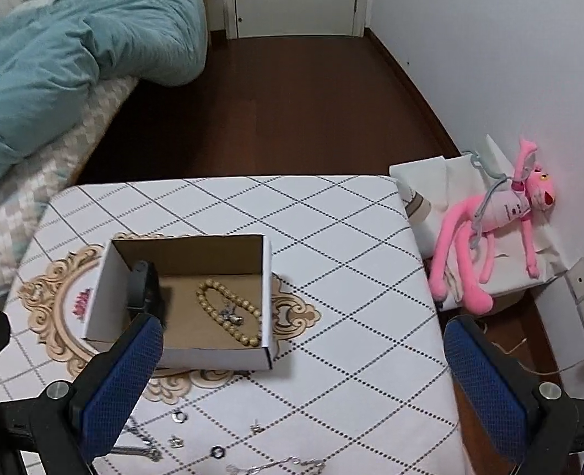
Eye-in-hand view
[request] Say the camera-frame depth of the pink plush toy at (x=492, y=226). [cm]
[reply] 71.6 cm
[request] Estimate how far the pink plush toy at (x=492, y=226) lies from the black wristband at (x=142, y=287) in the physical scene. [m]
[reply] 0.751 m
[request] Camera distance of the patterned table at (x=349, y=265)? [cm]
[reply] 40.3 cm
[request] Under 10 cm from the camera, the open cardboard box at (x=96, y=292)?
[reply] no
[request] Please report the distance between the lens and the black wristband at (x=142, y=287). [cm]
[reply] 32.4 cm
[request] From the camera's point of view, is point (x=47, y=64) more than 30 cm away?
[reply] yes
